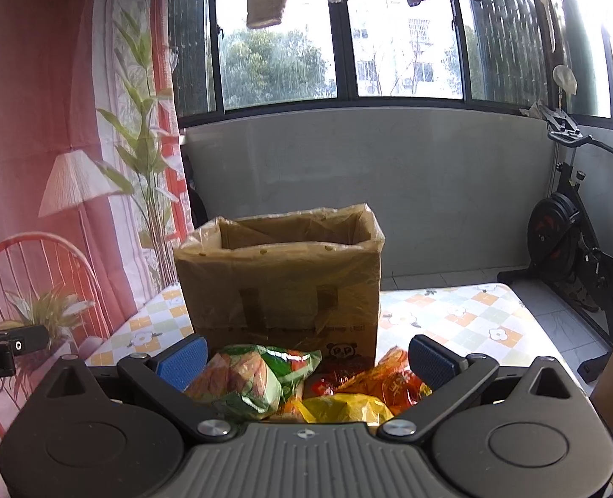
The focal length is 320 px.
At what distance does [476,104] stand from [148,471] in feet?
6.716

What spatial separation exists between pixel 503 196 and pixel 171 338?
6.136ft

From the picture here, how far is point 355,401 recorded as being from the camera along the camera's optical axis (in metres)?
0.334

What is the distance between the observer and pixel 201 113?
167.6 centimetres

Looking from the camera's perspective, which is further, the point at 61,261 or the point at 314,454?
the point at 61,261

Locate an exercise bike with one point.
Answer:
(580, 251)

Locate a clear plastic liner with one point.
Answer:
(376, 230)

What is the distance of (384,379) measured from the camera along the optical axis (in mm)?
386

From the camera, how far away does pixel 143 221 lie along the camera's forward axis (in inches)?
32.04

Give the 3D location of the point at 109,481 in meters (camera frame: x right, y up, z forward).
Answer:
(-0.033, -0.038, 0.034)

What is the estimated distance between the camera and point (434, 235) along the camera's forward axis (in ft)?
5.791

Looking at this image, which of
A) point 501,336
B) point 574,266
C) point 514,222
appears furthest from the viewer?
point 514,222

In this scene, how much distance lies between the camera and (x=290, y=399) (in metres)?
0.404

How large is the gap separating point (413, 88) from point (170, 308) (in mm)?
1682

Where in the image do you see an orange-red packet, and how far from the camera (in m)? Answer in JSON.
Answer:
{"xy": [393, 382], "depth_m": 0.380}

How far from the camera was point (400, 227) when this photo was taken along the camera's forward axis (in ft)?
5.771

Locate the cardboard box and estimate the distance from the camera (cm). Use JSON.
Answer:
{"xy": [283, 285], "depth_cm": 42.9}

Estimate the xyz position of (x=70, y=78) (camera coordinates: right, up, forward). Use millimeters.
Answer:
(-527, 389, 483)

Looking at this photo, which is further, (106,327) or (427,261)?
(427,261)

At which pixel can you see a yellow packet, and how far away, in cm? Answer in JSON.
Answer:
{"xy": [347, 410], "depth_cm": 32.6}

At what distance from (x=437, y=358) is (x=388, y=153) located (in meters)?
1.659

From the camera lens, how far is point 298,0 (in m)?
1.423
